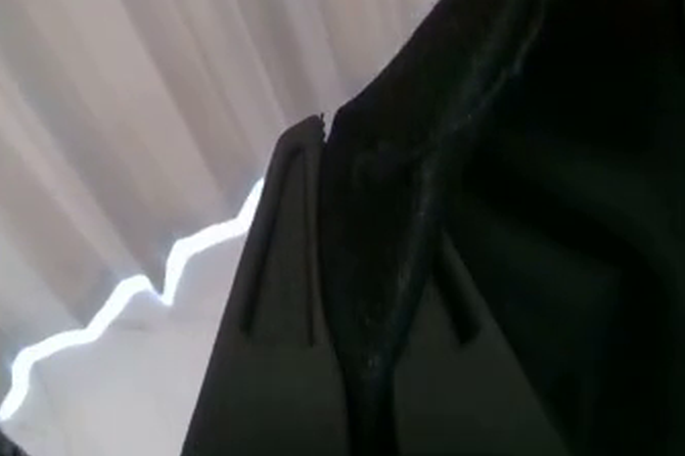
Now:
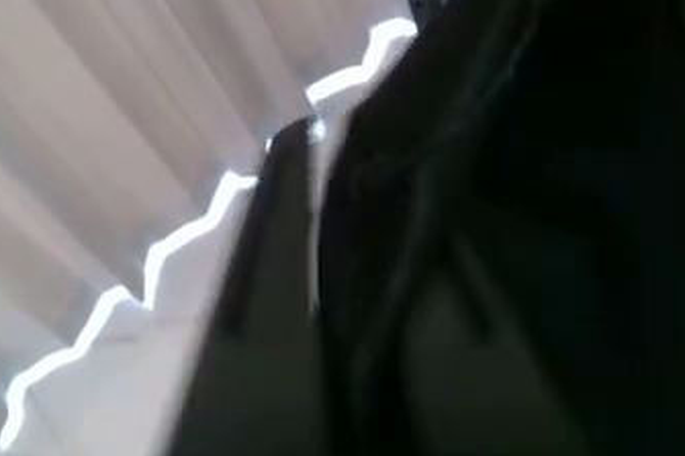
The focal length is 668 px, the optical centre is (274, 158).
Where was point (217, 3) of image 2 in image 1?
[284, 10]
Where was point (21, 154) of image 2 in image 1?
[71, 129]
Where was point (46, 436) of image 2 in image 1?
[47, 412]
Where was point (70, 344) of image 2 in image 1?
[84, 326]
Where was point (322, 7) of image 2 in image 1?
[384, 30]
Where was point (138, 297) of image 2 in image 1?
[157, 289]
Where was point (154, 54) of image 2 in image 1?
[215, 51]
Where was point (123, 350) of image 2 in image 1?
[136, 338]
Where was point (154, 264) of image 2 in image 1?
[178, 260]
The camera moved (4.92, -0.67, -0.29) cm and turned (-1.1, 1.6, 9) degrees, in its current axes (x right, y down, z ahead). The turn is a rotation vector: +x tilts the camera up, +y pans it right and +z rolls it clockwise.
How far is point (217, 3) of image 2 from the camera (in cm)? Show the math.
Match in image 1: (284, 10)
Lens distortion: small
Corrected for the turn = (284, 10) rotated by (1.1, -1.6, -9) degrees = (241, -2)
Disparity in x = 241 - 217 = 24 px
Pixels from centre = 241 - 274 = -33 px
Depth = (focal length * move right - pixels from centre * move ahead) / disparity = (668 * 4.92 - (-33) * (-0.29)) / 24 = (3286.56 - 9.57) / 24 = 3276.99 / 24 = 136.5 cm
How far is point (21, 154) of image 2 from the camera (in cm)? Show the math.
Match in image 1: (71, 129)
Lens distortion: small
Corrected for the turn = (71, 129) rotated by (1.1, -1.6, -9) degrees = (47, 150)
Disparity in x = 47 - 21 = 26 px
Pixels from centre = 47 - 274 = -227 px
Depth = (focal length * move right - pixels from centre * move ahead) / disparity = (668 * 4.92 - (-227) * (-0.29)) / 26 = (3286.56 - 65.83) / 26 = 3220.73 / 26 = 123.9 cm
